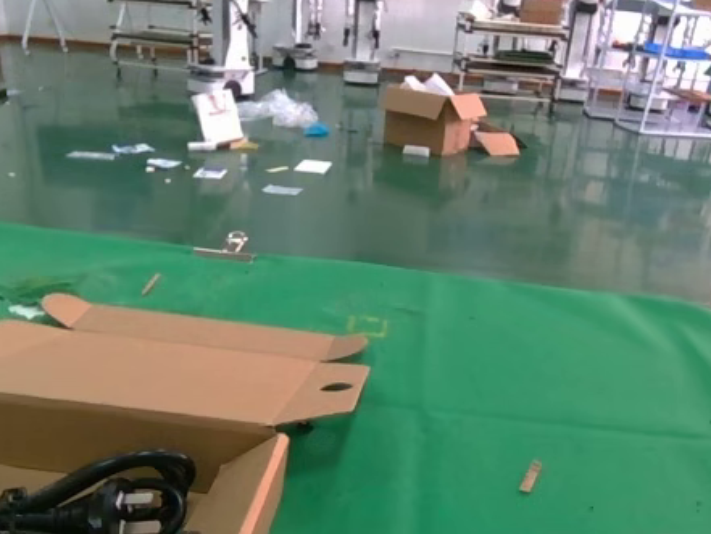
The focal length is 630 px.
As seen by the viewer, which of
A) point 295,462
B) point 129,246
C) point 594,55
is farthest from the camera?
point 594,55

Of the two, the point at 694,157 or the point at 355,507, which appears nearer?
the point at 355,507

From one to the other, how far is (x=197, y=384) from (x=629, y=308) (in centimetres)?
47.2

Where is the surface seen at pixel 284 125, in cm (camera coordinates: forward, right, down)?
(425.8, -46.8, -94.2)

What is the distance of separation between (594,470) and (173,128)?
3.932 meters

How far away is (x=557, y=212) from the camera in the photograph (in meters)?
3.144

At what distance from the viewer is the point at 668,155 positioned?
13.033 ft

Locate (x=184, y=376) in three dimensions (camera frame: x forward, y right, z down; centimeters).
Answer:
(47.3, -12.6, 8.1)

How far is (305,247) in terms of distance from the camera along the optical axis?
2613mm

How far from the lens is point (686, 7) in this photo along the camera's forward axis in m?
4.276

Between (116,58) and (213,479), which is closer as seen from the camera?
(213,479)

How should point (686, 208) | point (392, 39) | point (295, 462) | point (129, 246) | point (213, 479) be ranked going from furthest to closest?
point (392, 39), point (686, 208), point (129, 246), point (295, 462), point (213, 479)

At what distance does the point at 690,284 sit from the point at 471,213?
1042mm

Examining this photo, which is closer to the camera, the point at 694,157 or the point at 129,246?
the point at 129,246

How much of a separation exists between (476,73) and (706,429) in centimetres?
483.1

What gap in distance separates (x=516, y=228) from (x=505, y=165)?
958 mm

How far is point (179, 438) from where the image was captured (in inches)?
15.56

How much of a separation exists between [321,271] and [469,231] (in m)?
2.204

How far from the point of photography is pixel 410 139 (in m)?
3.950

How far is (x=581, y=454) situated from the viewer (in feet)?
1.518

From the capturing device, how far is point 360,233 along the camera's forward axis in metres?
2.768

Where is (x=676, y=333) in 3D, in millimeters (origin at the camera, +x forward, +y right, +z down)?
(633, 332, 69)

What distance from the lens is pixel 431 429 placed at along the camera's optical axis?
0.481 meters
